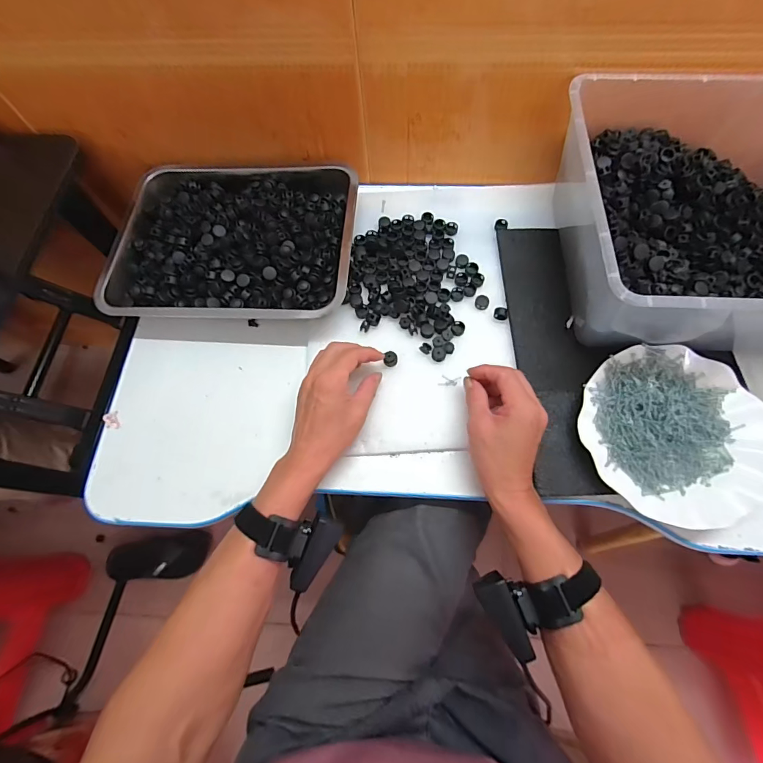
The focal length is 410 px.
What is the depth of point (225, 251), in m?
0.52
